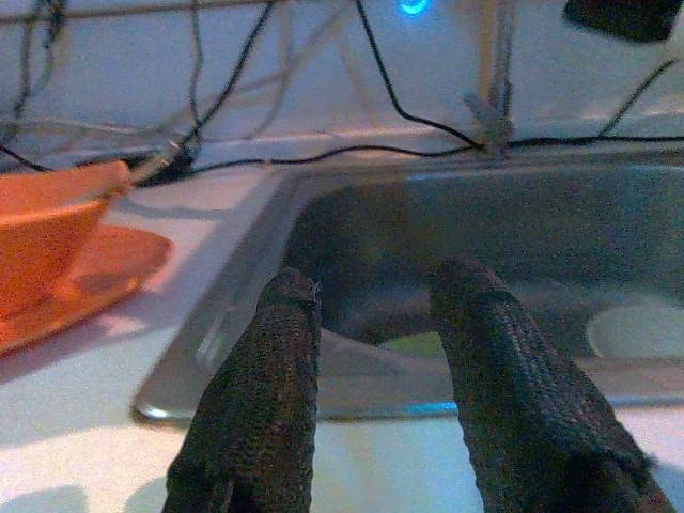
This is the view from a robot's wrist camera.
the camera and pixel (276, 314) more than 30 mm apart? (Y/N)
Y
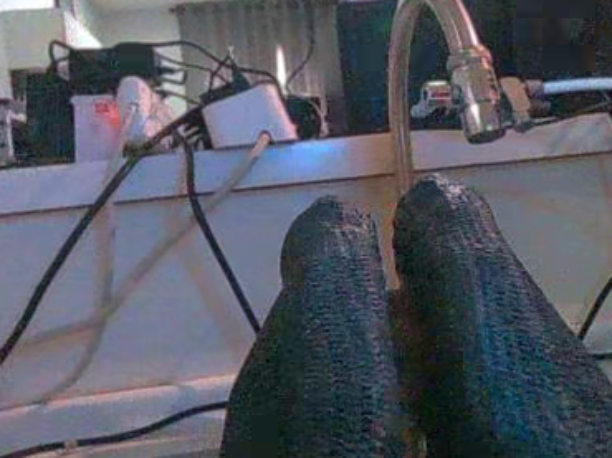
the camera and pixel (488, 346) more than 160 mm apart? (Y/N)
N
